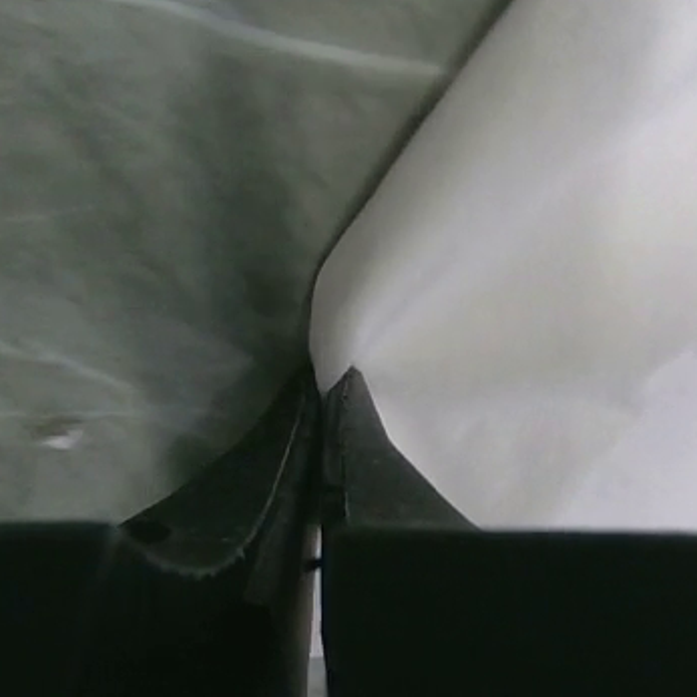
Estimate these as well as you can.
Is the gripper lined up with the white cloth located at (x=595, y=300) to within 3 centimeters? No
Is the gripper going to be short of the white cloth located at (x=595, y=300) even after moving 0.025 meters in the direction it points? No
